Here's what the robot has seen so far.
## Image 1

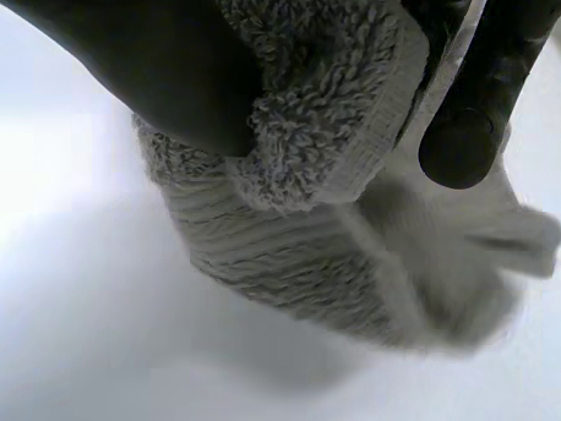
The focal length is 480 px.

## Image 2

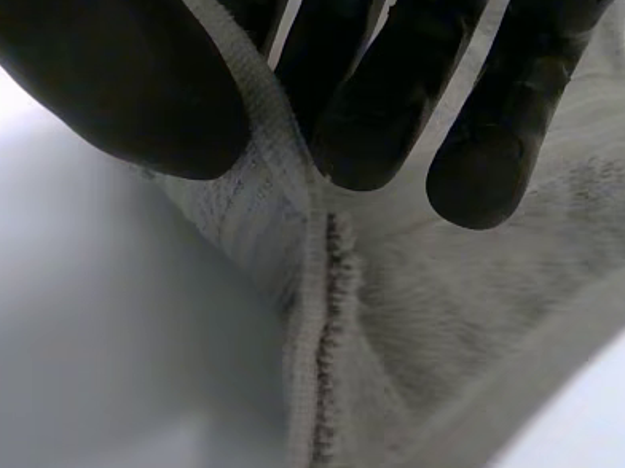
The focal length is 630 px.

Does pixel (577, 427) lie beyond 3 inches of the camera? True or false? true
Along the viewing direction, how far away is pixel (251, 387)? 6.0 inches
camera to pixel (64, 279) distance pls 5.4 inches
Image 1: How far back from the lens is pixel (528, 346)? 13.0 inches
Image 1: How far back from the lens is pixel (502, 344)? 12.6 inches
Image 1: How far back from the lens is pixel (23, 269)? 8.2 inches
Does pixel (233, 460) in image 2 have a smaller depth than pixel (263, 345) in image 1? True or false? true
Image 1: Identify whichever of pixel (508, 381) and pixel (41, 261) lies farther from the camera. pixel (508, 381)
